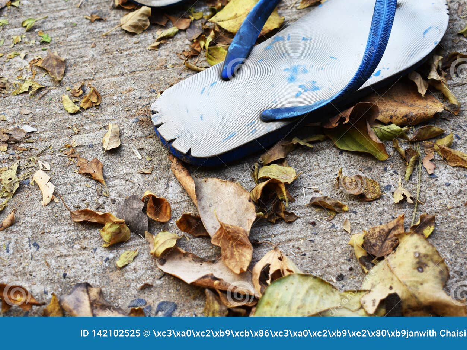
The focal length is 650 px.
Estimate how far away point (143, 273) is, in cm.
45.8
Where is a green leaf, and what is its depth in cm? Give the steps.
Pixel: (307, 299)
Edge pixels: (261, 297), (359, 300)
Apparent size = √((359 − 261)² + (300 − 297)²) = 98 px
Actual size ≈ 6.4 cm
Distance = focal length × actual size / apparent size = 650 × 6.4 / 98 = 42.4 cm
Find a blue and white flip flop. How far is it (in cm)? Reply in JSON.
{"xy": [301, 65], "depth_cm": 54.5}
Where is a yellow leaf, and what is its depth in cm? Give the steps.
Pixel: (241, 12)
Edge pixels: (210, 18), (284, 19)
Apparent size = √((284 − 210)² + (19 − 18)²) = 74 px
Actual size ≈ 6.9 cm
Distance = focal length × actual size / apparent size = 650 × 6.9 / 74 = 60.6 cm
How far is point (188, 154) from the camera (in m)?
0.49
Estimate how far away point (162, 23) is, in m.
0.61
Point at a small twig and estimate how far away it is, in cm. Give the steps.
Pixel: (418, 184)
Edge pixels: (413, 224), (420, 144)
Apparent size = √((420 − 413)² + (224 − 144)²) = 80 px
Actual size ≈ 5.9 cm
Distance = focal length × actual size / apparent size = 650 × 5.9 / 80 = 47.9 cm
